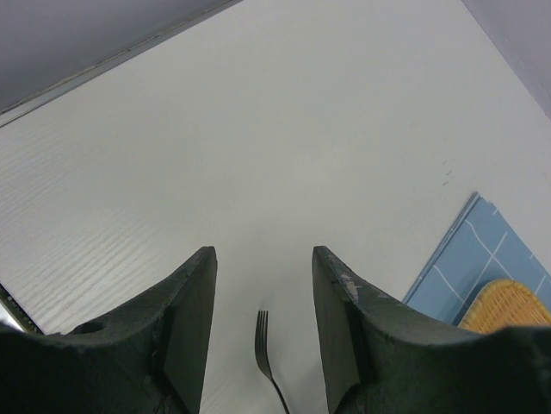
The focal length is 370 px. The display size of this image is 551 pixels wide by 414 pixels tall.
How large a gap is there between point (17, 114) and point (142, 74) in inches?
4.75

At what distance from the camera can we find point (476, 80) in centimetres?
55.1

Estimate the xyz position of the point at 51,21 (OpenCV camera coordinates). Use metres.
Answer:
(-0.202, -0.166, 0.327)

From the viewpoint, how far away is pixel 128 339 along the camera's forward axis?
6.3 centimetres

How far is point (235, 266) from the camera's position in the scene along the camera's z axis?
0.369 m

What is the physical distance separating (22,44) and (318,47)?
0.314 meters

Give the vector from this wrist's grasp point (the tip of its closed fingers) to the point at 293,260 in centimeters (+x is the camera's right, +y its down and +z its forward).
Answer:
(2.3, 3.6, 24.2)

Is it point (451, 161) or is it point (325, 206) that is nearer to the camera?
point (325, 206)

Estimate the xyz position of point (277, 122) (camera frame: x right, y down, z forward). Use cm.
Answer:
(0.2, -9.4, 41.9)

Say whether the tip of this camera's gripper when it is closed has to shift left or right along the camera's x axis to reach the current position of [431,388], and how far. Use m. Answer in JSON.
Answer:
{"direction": "right", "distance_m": 0.025}

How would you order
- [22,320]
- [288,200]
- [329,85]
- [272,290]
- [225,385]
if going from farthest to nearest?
[329,85] → [288,200] → [272,290] → [225,385] → [22,320]

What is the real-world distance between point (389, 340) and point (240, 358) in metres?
0.320

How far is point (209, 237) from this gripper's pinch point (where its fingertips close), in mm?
225

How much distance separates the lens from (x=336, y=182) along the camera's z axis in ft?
1.408

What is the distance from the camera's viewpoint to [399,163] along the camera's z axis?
46.7 centimetres

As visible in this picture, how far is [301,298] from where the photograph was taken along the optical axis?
1.263 feet

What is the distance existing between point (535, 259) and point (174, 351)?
0.577 m

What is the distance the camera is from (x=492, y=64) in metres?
0.571

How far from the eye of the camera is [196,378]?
0.347 ft

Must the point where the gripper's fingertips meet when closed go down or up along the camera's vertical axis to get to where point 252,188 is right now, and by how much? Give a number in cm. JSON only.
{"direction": "up", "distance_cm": 3.9}

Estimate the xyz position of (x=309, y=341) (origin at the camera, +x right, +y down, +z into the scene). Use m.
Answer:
(0.034, 0.137, 0.378)

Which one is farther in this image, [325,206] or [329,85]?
[329,85]

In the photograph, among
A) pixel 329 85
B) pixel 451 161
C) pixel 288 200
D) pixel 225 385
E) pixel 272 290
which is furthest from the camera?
pixel 451 161

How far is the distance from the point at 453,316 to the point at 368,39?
36.6cm

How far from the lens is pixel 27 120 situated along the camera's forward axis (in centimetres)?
33.1

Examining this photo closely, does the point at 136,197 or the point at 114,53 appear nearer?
the point at 136,197

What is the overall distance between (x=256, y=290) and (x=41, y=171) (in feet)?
0.742
